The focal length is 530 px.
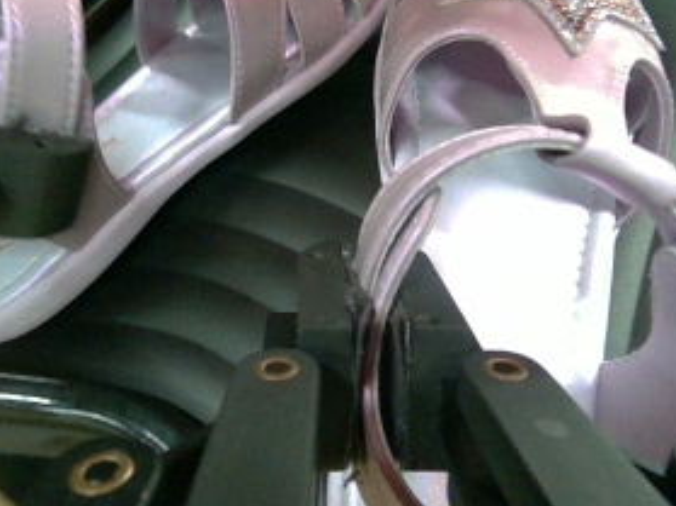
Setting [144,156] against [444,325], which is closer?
[444,325]

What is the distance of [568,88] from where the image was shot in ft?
0.311

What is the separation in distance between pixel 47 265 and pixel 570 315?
129 millimetres

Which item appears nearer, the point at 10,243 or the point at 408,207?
the point at 408,207

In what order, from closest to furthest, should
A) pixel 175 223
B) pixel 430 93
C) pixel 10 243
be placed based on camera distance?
pixel 430 93, pixel 10 243, pixel 175 223

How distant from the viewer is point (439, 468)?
0.078 meters

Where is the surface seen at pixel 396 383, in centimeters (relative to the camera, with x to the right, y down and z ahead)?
(0.9, 2.0, 8.2)

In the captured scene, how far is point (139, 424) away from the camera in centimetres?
12.5

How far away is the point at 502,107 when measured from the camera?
0.114m

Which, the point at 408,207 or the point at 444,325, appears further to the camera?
the point at 408,207

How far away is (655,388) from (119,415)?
11.6 centimetres

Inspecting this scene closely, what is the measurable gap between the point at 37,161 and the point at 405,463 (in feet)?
0.296

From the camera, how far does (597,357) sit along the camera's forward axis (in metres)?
0.115

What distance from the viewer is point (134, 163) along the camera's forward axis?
14.9 cm

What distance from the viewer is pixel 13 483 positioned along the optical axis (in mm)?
207

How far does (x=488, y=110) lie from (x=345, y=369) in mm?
69

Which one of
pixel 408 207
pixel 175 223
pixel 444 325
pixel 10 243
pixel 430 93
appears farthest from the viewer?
pixel 175 223

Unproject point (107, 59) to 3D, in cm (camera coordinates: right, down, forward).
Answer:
(-9.2, -7.7, 20.4)

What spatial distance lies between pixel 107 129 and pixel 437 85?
0.103 meters

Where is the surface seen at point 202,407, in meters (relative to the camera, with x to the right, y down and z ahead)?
(-0.034, 0.039, 0.130)

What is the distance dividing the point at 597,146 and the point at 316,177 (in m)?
0.088

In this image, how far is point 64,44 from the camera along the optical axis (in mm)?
106

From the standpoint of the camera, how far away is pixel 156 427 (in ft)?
0.409
